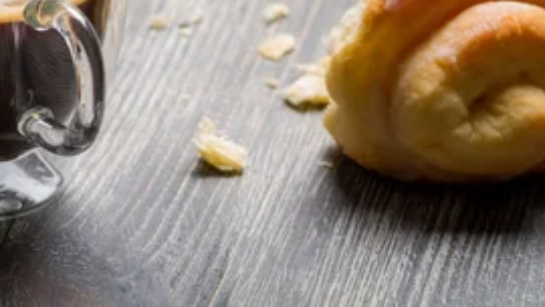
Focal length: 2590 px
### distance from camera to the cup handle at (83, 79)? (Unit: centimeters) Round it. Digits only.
50

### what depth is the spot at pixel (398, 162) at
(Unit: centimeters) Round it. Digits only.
54

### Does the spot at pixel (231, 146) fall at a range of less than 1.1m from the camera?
Yes.

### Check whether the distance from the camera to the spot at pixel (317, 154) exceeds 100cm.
No.

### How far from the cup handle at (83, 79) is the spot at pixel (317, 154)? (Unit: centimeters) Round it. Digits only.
8

